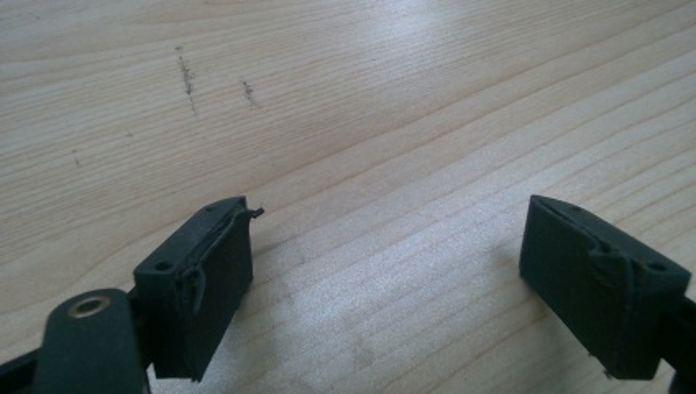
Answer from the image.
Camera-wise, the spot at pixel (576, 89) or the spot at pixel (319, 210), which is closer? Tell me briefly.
Closer: the spot at pixel (319, 210)
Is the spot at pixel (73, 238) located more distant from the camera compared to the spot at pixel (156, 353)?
Yes
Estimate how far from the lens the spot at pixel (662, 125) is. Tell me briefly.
About 12.6 cm.
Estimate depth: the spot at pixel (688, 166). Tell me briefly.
11.8 cm from the camera.
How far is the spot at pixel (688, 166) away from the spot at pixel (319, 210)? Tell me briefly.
Approximately 12.4 cm.
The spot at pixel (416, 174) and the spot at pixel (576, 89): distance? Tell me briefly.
Around 7.6 cm, point to point.
